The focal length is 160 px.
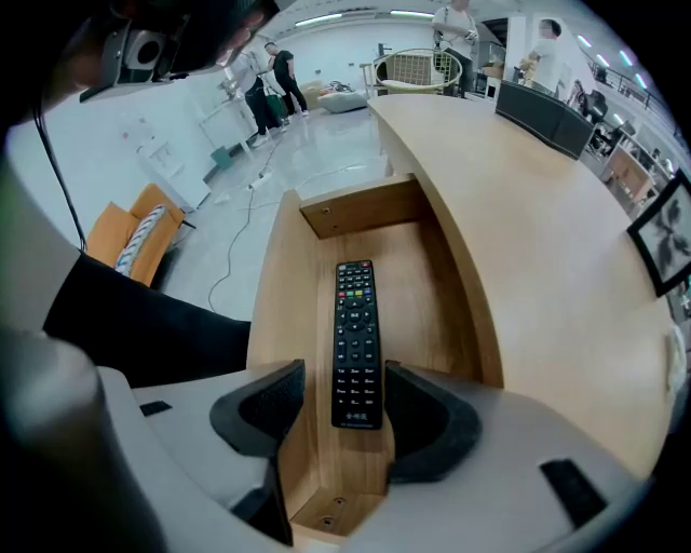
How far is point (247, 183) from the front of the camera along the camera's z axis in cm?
112.6

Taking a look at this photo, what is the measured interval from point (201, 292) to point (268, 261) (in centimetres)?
90.9

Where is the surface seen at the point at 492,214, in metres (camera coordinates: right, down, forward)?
(0.088, -0.039, 0.074)

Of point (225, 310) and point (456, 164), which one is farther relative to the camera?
point (225, 310)

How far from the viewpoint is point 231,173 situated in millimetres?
1375

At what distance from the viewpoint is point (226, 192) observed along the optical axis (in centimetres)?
115.2

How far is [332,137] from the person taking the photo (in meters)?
1.305

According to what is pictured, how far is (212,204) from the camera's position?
3.657 ft

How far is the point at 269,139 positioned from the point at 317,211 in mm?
2646

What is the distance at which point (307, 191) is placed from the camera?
0.892m

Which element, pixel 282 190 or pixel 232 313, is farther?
pixel 282 190

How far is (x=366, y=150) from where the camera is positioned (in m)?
1.060

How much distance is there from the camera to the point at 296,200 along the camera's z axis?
186 millimetres

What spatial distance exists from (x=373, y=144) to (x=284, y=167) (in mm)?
759

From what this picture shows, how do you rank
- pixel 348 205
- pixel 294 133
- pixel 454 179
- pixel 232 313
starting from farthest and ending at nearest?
pixel 294 133, pixel 232 313, pixel 348 205, pixel 454 179

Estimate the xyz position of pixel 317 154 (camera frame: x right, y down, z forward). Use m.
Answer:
(-0.248, -1.024, 1.134)

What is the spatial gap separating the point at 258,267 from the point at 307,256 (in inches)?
24.27

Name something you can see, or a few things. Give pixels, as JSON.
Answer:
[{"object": "black remote control", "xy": [354, 341]}, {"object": "round table", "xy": [518, 196]}, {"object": "open wooden drawer", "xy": [283, 291]}]
